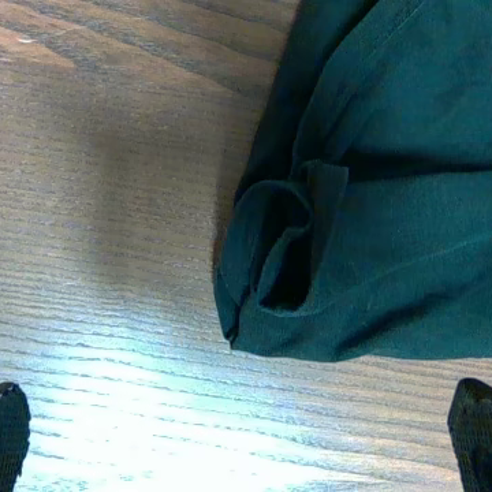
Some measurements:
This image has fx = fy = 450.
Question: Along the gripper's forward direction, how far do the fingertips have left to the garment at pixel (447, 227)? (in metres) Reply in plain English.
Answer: Looking down the gripper's axis, the fingertips are behind the garment at pixel (447, 227) by 0.124 metres.

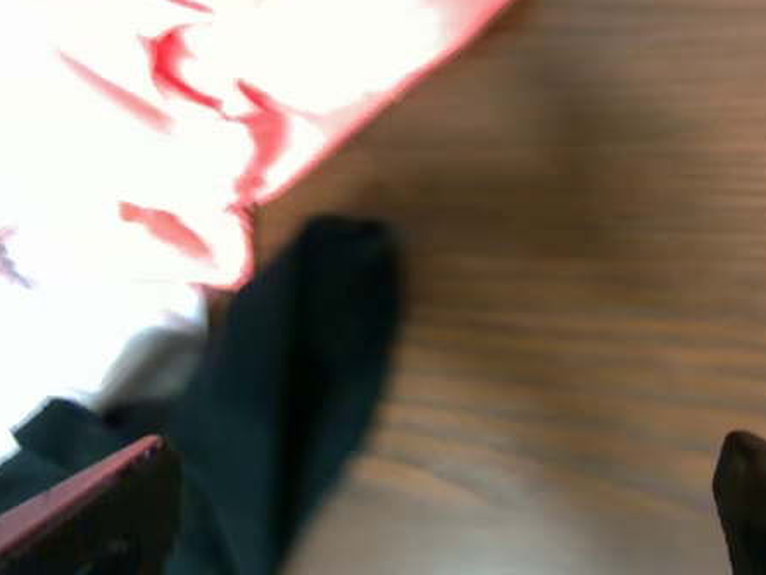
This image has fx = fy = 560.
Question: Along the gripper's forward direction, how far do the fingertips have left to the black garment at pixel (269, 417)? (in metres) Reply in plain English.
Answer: Looking down the gripper's axis, the fingertips are behind the black garment at pixel (269, 417) by 0.060 metres.

